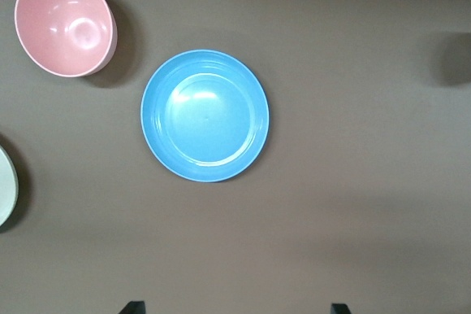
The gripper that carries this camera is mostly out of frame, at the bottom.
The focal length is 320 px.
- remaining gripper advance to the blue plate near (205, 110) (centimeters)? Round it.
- 35 cm
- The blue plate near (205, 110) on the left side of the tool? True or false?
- true
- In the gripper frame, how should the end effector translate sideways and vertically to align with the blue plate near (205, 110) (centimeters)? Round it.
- left 8 cm, then up 16 cm
